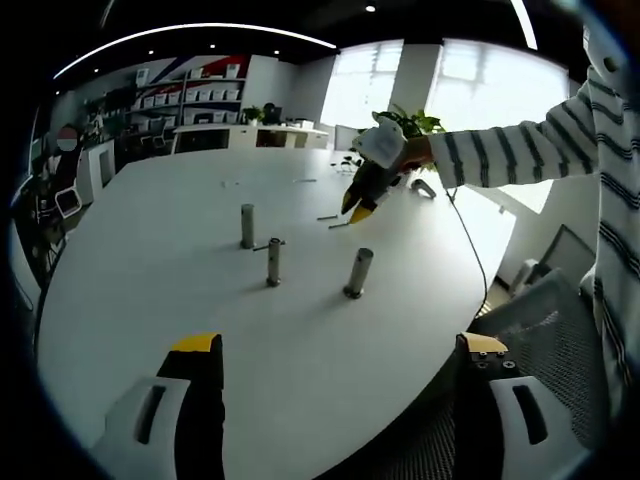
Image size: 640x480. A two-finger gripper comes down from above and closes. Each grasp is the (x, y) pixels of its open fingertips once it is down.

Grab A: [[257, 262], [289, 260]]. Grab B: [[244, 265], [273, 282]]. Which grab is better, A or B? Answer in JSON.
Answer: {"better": "A", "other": "misses"}

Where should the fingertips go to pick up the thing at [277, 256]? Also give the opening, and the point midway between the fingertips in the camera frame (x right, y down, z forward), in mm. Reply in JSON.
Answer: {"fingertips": [[258, 261], [288, 262]], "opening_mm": 35, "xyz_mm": [-73, 20, 243]}

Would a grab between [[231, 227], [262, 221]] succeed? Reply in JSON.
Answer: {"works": true}

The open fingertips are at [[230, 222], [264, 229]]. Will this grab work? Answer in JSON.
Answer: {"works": true}

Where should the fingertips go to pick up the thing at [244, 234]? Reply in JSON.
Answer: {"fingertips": [[234, 225], [261, 225]]}

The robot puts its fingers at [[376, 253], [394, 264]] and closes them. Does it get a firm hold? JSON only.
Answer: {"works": false, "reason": "misses"}

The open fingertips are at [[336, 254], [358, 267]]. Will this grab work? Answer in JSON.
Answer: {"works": false, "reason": "finger_hits_object"}

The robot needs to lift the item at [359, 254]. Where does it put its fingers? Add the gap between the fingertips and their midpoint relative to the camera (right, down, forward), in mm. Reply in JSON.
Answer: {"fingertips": [[349, 263], [372, 277]], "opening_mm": 35, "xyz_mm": [31, 32, 261]}

